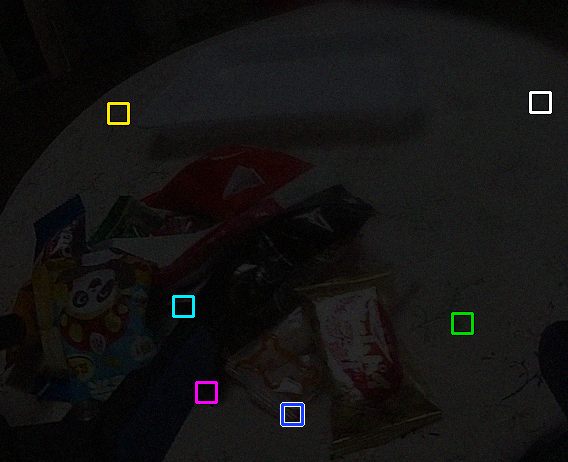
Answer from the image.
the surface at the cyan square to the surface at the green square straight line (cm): 15.3
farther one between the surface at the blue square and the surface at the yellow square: surface at the yellow square
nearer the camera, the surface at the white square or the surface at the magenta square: surface at the magenta square
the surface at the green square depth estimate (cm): 19.0
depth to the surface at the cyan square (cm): 22.5
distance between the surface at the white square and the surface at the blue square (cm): 33.5
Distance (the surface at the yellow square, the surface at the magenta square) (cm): 41.7
